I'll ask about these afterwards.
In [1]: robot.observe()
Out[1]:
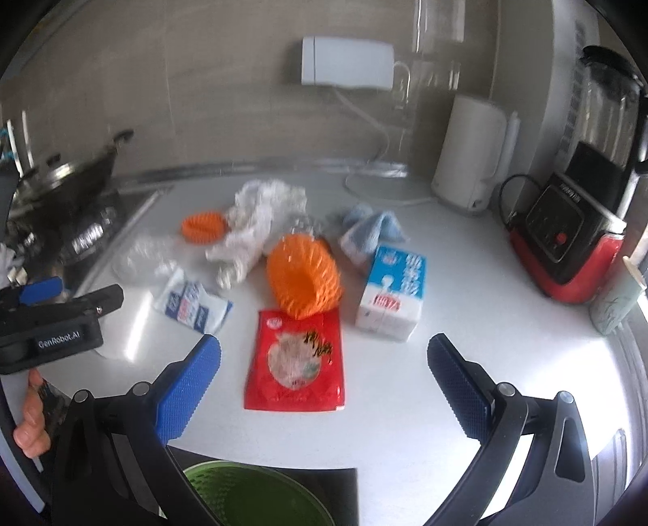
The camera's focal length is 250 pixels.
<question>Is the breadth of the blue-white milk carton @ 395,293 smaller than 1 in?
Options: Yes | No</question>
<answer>No</answer>
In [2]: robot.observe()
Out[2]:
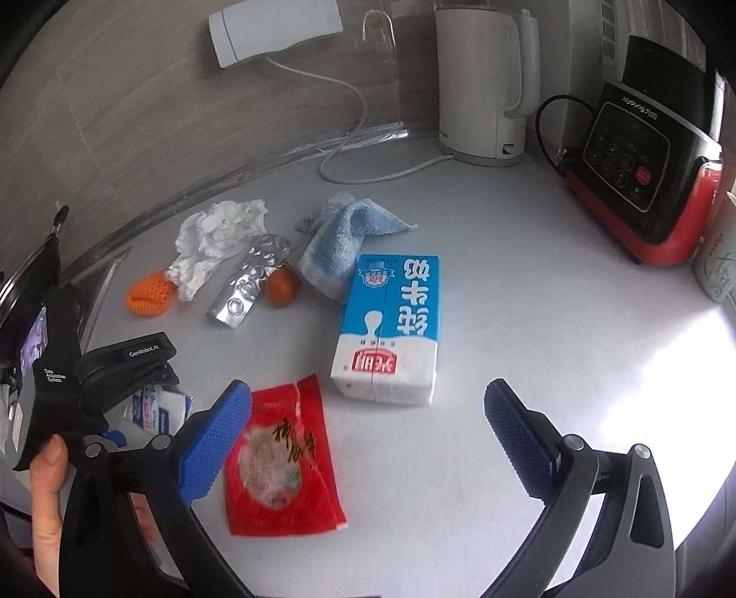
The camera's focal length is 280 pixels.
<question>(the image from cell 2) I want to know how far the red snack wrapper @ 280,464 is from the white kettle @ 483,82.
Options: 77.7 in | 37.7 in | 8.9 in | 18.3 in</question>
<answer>18.3 in</answer>
